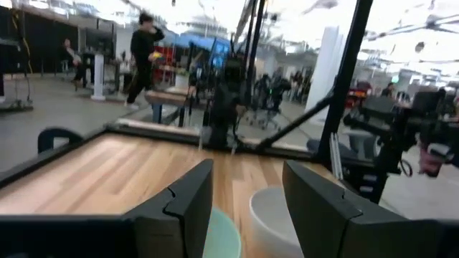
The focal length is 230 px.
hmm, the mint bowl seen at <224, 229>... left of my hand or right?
Left.
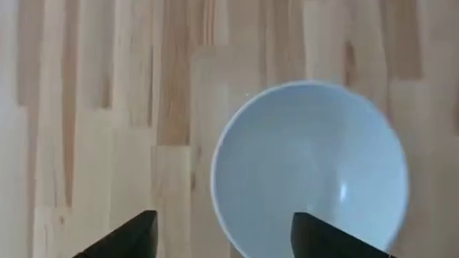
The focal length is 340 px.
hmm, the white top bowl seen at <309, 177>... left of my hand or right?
Right.
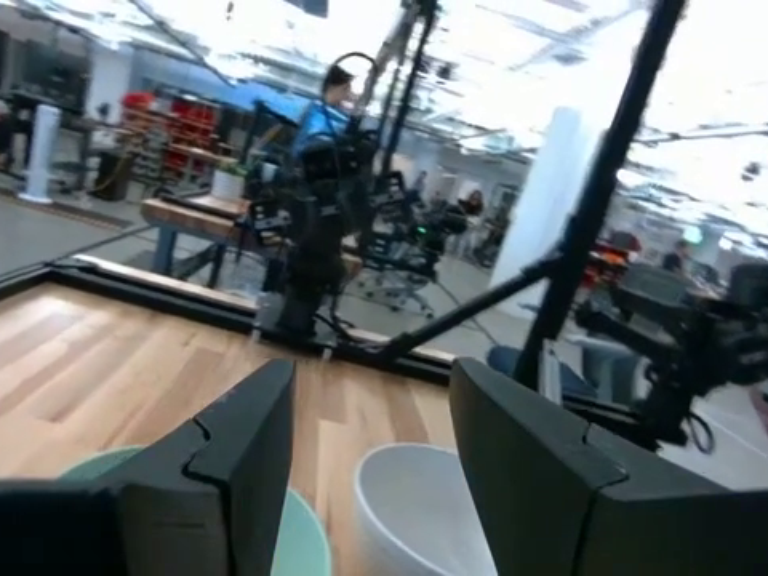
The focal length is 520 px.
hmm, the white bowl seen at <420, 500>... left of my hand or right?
Right.
